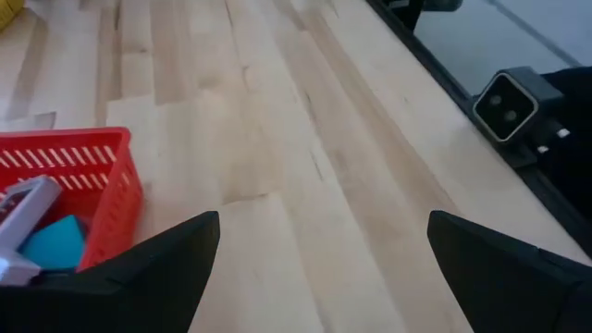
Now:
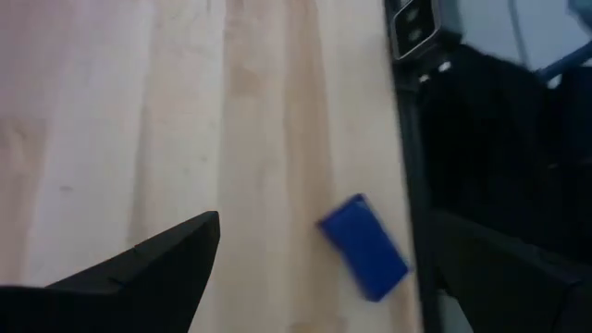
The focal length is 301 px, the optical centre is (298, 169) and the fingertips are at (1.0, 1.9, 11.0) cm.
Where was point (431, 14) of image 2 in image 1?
[521, 93]
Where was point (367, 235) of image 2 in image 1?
out of view
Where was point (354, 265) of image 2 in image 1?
out of view
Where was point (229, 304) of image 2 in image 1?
out of view
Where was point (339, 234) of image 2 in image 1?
out of view
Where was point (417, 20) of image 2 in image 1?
[504, 103]
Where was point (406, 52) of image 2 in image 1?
[509, 133]
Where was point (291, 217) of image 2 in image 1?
out of view
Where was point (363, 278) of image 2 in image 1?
out of view
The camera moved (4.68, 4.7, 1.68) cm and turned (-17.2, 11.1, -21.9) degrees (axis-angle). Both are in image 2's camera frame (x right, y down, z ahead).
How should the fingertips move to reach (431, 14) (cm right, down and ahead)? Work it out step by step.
In image 1: (521, 93)
Lens distortion: small
With the camera's turn undone = (521, 93) rotated by (17.2, -11.1, 21.9) degrees = (482, 84)
Disparity in y = 84 - 14 = 70 px
Pixels from centre = 84 - 169 = -85 px
Depth = (focal length · move down - pixels from centre · move ahead) / disparity = (301 · 4.7 - (-85) · 1.68) / 70 = (1414.7 - (-142.8)) / 70 = 1557.5 / 70 = 22.2 cm
Right of the camera ≈ 9.9 cm
Down from the camera ≈ -11.6 cm
From the fingertips = (right, down, depth) - fingertips = (9.9, -11.6, 22.2) - (1.0, 1.9, 11.0) = (8.9, -13.5, 11.2) cm
Between the fingers? no
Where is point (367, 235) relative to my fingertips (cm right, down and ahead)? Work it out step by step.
In image 1: out of view, so can't triangulate
Estimated depth ≈ 19.0 cm
Right of the camera = (x - centre x) · depth / focal length = (367 - 298) · 19.0 / 301 = 4.4 cm
Down from the camera = (y - centre y) · depth / focal length = (235 - 169) · 19.0 / 301 = 4.2 cm
From the fingertips = (right, down, depth) - fingertips = (4.4, 4.2, 19.0) - (1.0, 1.9, 11.0) = (3.4, 2.3, 8.0) cm
Between the fingers? no
